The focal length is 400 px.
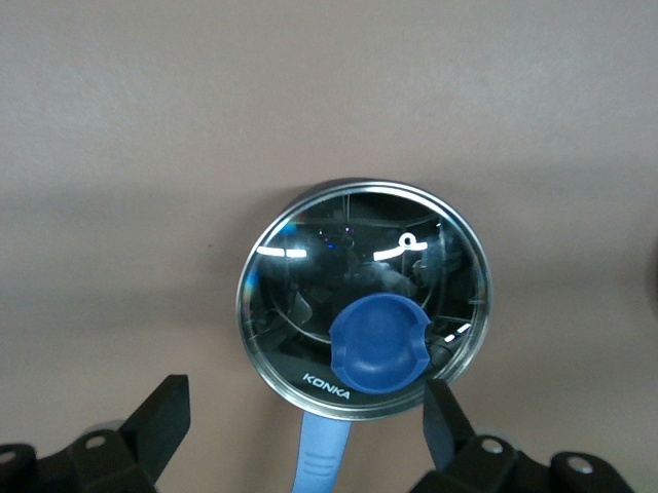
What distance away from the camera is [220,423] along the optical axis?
377mm

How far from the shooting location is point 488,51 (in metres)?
0.309

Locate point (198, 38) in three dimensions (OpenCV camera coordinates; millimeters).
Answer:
(-98, -156, 290)

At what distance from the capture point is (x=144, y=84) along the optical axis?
29.6 cm

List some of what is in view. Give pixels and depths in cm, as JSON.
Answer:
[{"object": "handle", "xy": [320, 456], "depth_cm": 29.3}]

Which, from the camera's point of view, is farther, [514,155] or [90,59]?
[514,155]

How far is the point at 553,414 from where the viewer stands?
405 millimetres

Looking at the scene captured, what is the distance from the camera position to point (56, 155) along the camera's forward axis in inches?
11.97

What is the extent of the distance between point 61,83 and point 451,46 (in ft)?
0.967

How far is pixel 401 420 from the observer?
390mm

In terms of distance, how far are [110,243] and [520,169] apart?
34.7cm

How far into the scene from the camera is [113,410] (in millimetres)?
364

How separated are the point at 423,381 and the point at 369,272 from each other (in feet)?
0.302

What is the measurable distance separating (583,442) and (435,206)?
34.3 centimetres

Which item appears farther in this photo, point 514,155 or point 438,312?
point 514,155

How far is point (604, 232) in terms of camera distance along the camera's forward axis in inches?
14.05

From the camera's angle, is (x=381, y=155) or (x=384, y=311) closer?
(x=384, y=311)

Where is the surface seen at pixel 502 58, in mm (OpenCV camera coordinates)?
(134, -152, 311)
